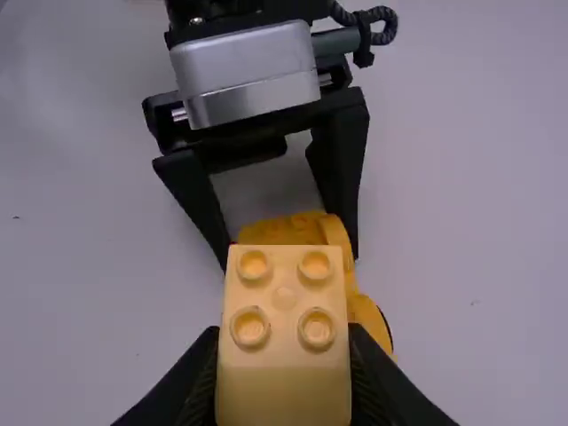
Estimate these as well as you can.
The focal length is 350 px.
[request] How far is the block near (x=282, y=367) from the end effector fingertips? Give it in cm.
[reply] approx 0.9 cm
